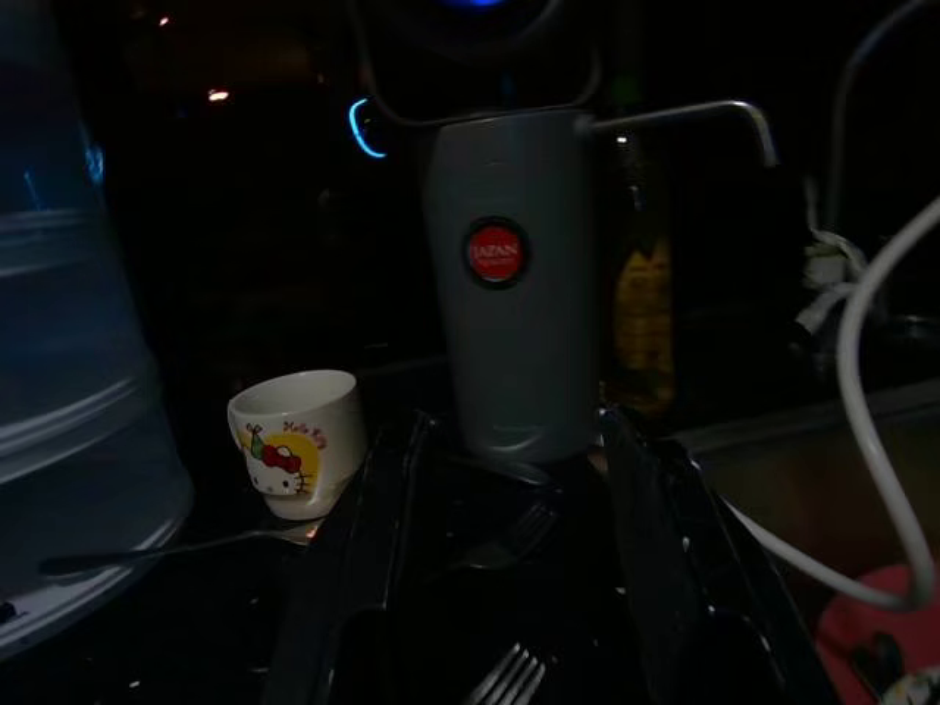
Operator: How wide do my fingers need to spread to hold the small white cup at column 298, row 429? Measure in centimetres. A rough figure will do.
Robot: That'd be about 8 centimetres.
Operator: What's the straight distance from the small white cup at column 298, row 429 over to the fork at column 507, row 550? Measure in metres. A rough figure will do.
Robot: About 0.15 metres.
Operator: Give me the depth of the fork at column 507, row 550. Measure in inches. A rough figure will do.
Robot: It's about 14 inches away.
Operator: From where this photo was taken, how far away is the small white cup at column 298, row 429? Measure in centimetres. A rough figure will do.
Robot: Estimated at 37 centimetres.
